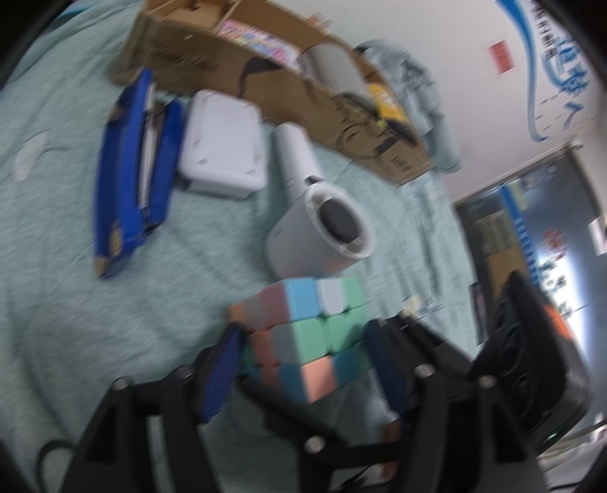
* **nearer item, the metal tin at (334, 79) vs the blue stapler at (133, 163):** blue stapler
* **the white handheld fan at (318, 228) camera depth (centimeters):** 13
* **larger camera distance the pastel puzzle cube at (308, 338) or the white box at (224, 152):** white box
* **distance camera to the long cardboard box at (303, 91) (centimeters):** 18
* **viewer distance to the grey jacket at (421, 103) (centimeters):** 52
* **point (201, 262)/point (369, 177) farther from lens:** point (369, 177)
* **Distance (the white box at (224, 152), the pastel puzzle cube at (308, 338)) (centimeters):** 14
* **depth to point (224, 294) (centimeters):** 14
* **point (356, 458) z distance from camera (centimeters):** 7
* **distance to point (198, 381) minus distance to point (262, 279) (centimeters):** -9
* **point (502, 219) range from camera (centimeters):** 182
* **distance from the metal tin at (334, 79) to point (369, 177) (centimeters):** 15
